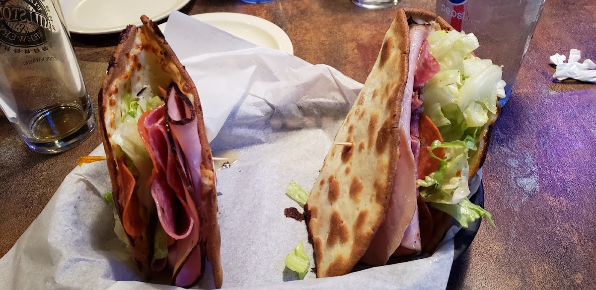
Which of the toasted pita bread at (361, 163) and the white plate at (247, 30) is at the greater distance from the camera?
The white plate
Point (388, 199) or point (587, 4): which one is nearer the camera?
Point (388, 199)
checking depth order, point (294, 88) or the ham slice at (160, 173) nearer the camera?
The ham slice at (160, 173)
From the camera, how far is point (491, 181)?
43.6 cm
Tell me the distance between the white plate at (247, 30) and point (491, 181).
31.0 cm
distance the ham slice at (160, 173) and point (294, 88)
18.0 cm
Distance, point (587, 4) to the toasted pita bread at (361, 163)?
46.4 cm
